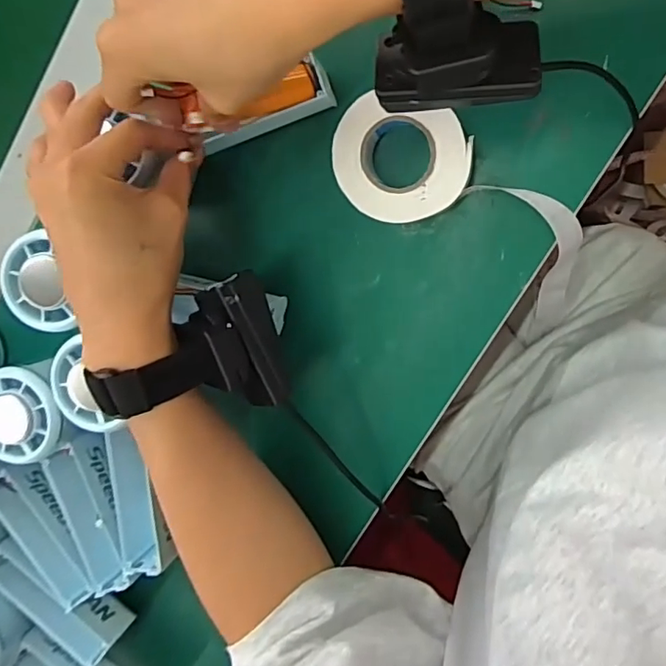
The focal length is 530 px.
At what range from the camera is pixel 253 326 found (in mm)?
289

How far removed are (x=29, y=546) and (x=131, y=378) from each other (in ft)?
0.662

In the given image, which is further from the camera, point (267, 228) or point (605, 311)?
point (605, 311)

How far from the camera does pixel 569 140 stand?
0.275 m

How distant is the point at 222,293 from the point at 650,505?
21.8 centimetres

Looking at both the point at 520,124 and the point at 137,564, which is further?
the point at 137,564

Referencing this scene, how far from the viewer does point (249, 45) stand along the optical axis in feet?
0.660

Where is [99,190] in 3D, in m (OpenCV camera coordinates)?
(-0.100, -0.065, 0.248)

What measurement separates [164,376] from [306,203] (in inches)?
5.20

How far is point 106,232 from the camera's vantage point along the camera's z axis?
0.252 meters

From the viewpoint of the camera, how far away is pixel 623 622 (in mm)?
195

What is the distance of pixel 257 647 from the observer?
0.311 meters

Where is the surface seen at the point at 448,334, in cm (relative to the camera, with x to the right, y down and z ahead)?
(7.3, 0.0, 32.4)

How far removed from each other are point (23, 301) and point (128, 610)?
22.5 centimetres

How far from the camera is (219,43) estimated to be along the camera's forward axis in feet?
0.666

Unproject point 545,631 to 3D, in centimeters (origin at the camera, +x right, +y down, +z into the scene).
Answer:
(9.0, 12.2, 22.7)

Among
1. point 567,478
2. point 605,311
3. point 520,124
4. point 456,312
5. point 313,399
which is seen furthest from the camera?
point 605,311

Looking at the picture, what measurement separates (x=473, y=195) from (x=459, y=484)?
29.8 centimetres

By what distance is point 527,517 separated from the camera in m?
0.259

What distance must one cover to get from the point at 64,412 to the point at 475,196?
10.53 inches

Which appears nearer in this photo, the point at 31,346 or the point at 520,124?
the point at 520,124

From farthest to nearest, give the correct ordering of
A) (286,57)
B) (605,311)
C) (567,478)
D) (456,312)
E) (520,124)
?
1. (605,311)
2. (456,312)
3. (520,124)
4. (567,478)
5. (286,57)

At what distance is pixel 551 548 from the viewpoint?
238mm
